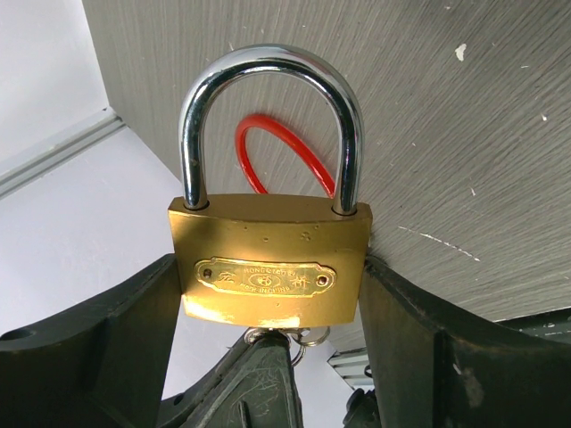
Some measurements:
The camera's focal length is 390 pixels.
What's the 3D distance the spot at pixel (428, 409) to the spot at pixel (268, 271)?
Roughly 65 mm.
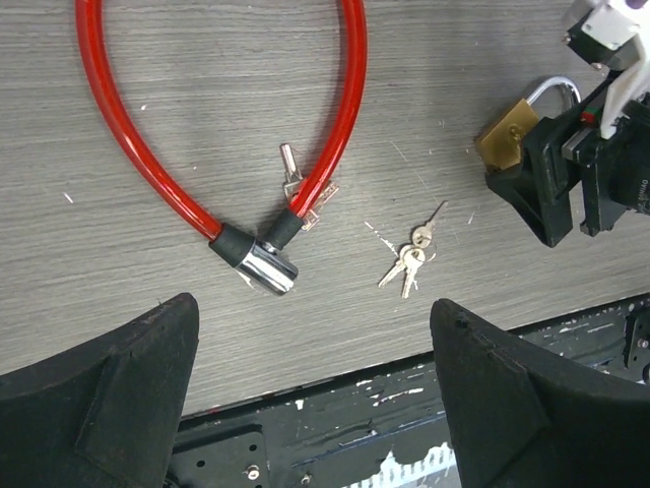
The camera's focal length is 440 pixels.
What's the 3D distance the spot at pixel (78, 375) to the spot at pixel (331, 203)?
Roughly 254 mm.
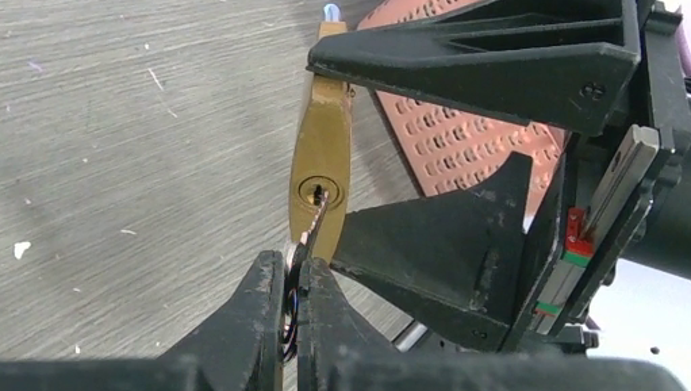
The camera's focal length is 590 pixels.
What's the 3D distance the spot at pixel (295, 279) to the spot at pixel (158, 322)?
Roughly 251 mm.
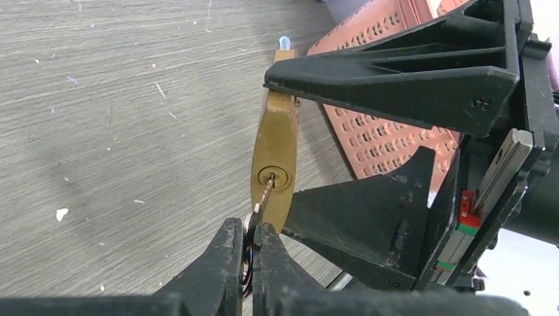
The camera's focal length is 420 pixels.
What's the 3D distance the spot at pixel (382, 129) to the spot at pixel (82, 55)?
Roughly 345 mm.
